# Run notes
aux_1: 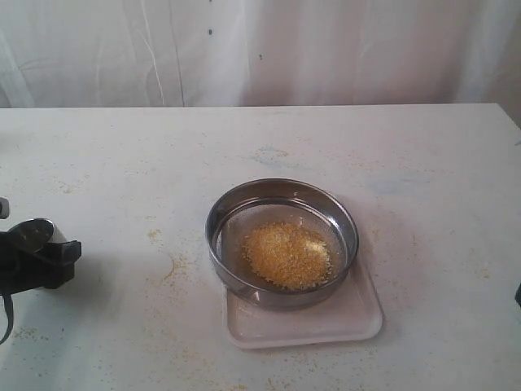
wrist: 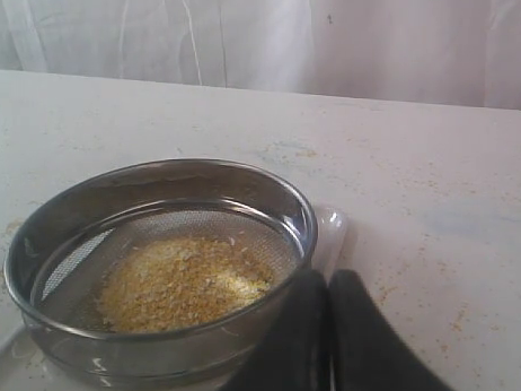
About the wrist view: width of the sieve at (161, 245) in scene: 7.3 inches.
